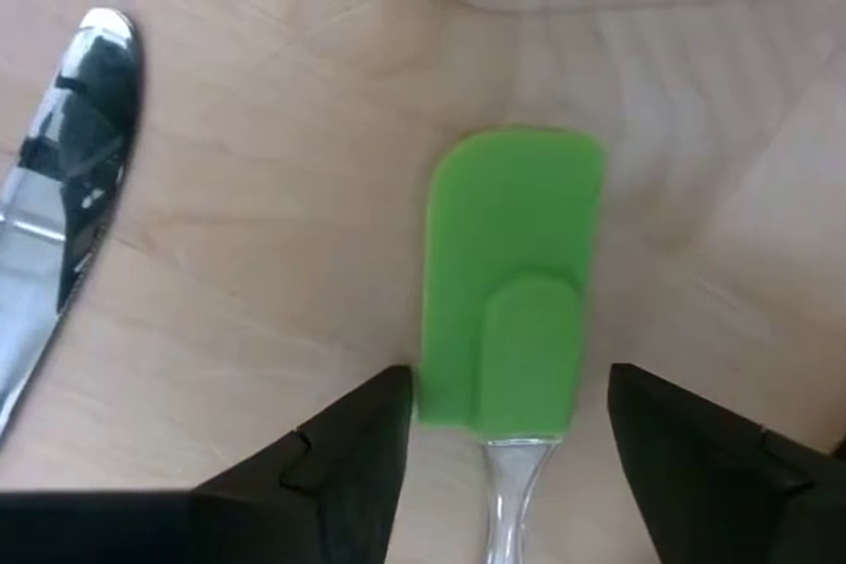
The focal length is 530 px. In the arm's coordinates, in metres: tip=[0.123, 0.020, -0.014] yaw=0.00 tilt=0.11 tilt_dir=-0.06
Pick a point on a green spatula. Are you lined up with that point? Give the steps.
Green spatula: at (514, 308)
Going straight down, the gripper lands at: (508, 383)
Offset right in the picture: about -0.001 m
Offset up in the picture: about 0.019 m
Picture right, in the arm's axes = (cos(yaw), sin(yaw)) = (cos(0.00), sin(0.00)) = (1.000, 0.000)
Picture up, in the arm's axes = (-sin(yaw), cos(yaw)) = (0.000, 1.000)
Move = offset right * picture right + offset up * picture up = -0.001 * (1.000, 0.000) + 0.019 * (0.000, 1.000) = (-0.001, 0.019) m
New position = tip + move = (0.123, 0.020) + (-0.001, 0.019) = (0.122, 0.039) m
Length of the move = sqrt((-0.001)^2 + 0.019^2) = 0.019 m
Lined up (within 0.02 m)? 0.019 < 0.02, so yes
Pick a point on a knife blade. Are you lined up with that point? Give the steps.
Knife blade: at (47, 243)
Going straight down, the gripper lands at: (508, 383)
Offset right in the picture: about -0.084 m
Offset up in the picture: about 0.032 m
Picture right, in the arm's axes = (cos(yaw), sin(yaw)) = (cos(0.00), sin(0.00)) = (1.000, 0.000)
Picture up, in the arm's axes = (-sin(yaw), cos(yaw)) = (0.000, 1.000)
Move = offset right * picture right + offset up * picture up = -0.084 * (1.000, 0.000) + 0.032 * (0.000, 1.000) = (-0.084, 0.032) m
New position = tip + move = (0.123, 0.020) + (-0.084, 0.032) = (0.039, 0.052) m
Length of the move = sqrt((-0.084)^2 + 0.032^2) = 0.090 m
Lined up (within 0.02 m)? 0.090 >= 0.02, so no
